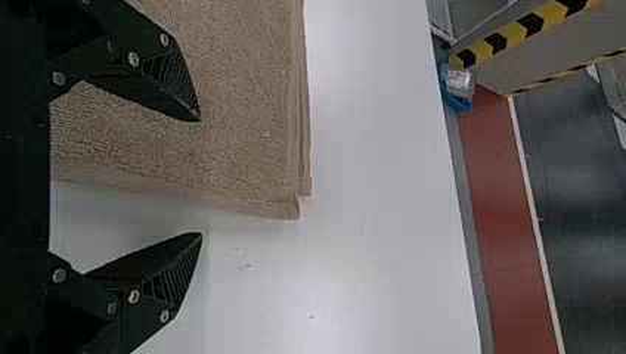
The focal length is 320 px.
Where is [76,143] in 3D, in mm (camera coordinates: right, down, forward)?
(-123, -16, 161)

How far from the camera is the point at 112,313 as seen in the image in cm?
11.3

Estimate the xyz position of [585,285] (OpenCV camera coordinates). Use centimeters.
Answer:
(236.9, 97.4, 281.3)

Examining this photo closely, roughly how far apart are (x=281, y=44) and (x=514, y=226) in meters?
2.498

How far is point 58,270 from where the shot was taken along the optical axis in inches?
3.97

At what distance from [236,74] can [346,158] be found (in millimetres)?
122

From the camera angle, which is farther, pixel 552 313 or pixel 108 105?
pixel 552 313

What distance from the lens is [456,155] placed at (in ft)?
6.542

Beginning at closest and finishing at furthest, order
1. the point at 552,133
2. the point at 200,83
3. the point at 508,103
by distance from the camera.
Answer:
the point at 200,83 → the point at 508,103 → the point at 552,133

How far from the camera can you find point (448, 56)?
215.0 centimetres

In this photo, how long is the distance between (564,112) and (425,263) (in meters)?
4.292

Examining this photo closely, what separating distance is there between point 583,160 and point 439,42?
9.159 feet

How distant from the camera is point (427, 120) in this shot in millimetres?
391

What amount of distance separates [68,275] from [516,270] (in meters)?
2.552

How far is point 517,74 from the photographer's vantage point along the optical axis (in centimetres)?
224.7

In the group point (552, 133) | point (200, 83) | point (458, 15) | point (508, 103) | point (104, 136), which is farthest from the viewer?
point (552, 133)

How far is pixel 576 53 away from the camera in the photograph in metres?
2.014

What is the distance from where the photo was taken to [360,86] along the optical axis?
332 mm

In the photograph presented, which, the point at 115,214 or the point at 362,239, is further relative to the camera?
the point at 362,239

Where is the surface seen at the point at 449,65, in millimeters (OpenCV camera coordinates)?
(822, -688, 1990)

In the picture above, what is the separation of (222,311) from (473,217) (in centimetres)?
203.0

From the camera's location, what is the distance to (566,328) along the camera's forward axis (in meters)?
2.390

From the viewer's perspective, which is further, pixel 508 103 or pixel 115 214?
pixel 508 103
